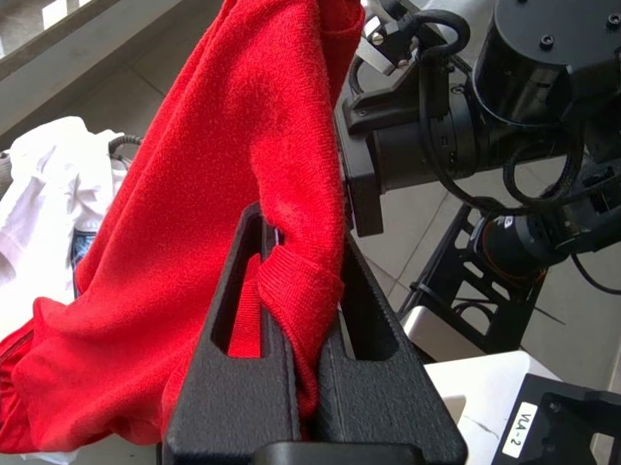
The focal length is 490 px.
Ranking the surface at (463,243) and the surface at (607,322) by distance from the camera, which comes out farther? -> The surface at (607,322)
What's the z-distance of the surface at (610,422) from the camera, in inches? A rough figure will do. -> 14 inches
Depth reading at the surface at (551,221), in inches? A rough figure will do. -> 25 inches
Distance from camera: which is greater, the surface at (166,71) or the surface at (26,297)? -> The surface at (166,71)
